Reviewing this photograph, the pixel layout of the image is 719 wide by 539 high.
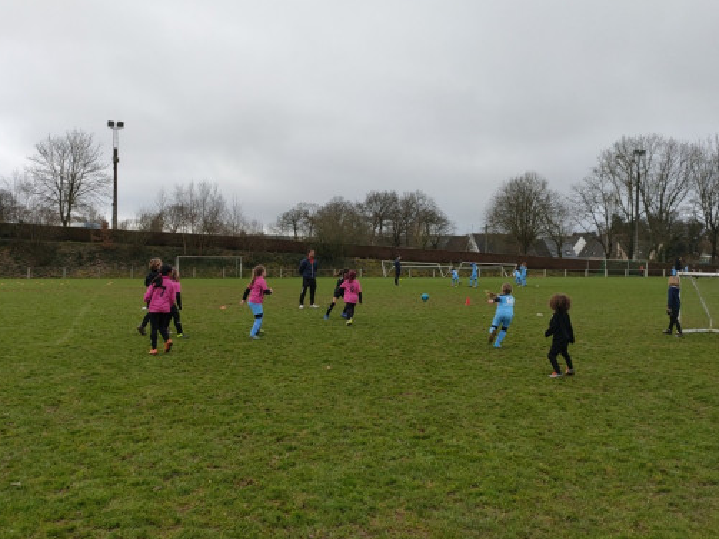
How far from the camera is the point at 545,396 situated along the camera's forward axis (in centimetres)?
694

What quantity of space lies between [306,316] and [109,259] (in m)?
36.8

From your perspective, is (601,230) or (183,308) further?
(601,230)

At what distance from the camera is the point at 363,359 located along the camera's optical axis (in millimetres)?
9147

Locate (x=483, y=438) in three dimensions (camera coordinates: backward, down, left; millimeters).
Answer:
(-5337, 1821, -1337)

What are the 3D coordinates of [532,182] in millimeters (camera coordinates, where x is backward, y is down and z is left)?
(-63821, -11196, -22187)

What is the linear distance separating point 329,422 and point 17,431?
11.2 feet

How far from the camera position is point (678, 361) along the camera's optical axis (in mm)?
9466

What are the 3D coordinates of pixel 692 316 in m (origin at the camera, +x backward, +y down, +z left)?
(-14.26, 1.35, -9.46)

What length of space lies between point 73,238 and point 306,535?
51.2m

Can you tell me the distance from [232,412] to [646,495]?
4.38 metres

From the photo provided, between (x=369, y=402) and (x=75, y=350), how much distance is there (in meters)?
6.42

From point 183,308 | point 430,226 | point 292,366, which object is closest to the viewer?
point 292,366

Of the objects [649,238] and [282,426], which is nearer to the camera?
[282,426]

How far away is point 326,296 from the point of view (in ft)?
73.3

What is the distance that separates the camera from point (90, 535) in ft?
11.1

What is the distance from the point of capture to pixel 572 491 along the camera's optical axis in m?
4.20

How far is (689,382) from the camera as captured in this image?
7832 millimetres

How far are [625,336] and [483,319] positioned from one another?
3.96 meters

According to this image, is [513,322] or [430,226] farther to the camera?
[430,226]

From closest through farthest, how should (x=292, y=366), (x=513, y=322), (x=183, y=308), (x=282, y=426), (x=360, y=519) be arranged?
1. (x=360, y=519)
2. (x=282, y=426)
3. (x=292, y=366)
4. (x=513, y=322)
5. (x=183, y=308)

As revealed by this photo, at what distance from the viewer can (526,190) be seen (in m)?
63.5

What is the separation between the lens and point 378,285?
106 feet
